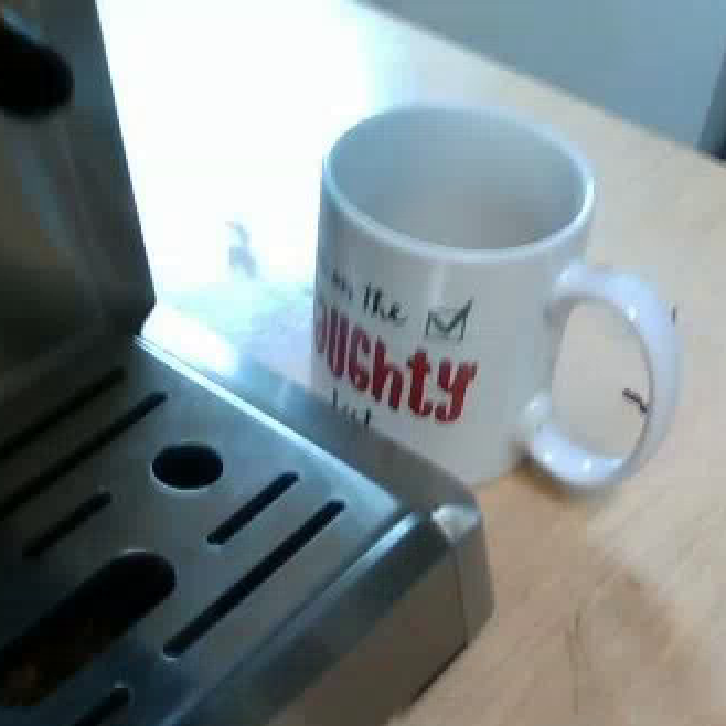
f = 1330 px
I need to know which is nearer the camera, the espresso machine seen at (93, 610) or the white mug seen at (413, 332). Answer in JSON.
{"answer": "espresso machine"}
Judging by the image, how wide do you think the white mug seen at (413, 332) is? I need it in meters. Answer in JSON.
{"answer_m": 0.103}
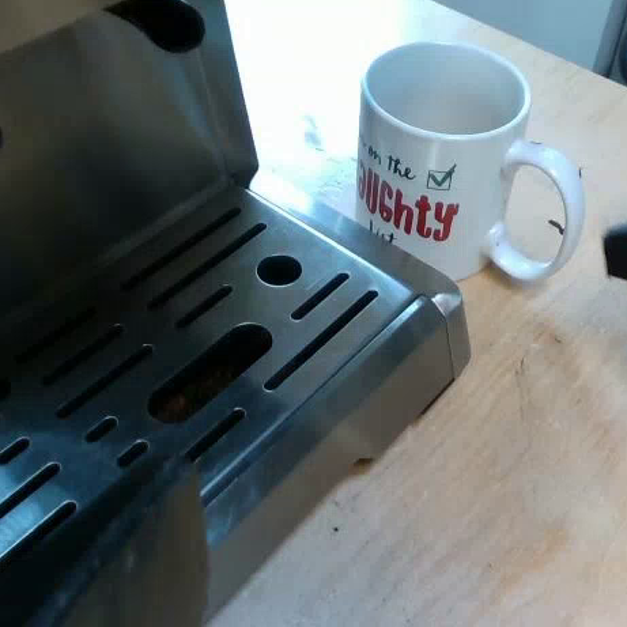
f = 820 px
I need to know which is nearer the camera, the mug seen at (437, 151) or the espresso machine seen at (104, 151). Answer in JSON.
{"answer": "espresso machine"}
Judging by the image, how wide do you think the mug seen at (437, 151) is? I need it in meters. Answer in JSON.
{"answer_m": 0.103}
